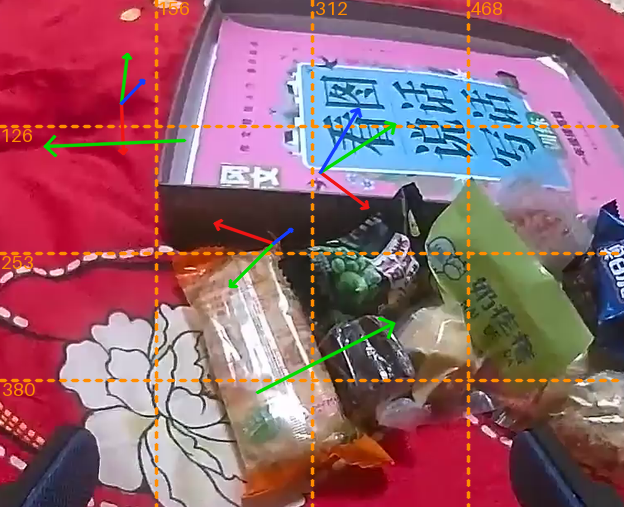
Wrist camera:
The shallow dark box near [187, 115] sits 269 mm from the camera.
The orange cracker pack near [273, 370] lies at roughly 168 mm from the camera.
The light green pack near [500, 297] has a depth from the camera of 175 mm.
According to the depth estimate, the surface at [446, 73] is 355 mm from the camera.
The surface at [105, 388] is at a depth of 164 mm.
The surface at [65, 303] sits 185 mm from the camera.
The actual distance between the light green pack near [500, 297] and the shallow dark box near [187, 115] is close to 190 mm.
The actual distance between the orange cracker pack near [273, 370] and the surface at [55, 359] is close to 80 mm.
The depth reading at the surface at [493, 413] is 185 mm.
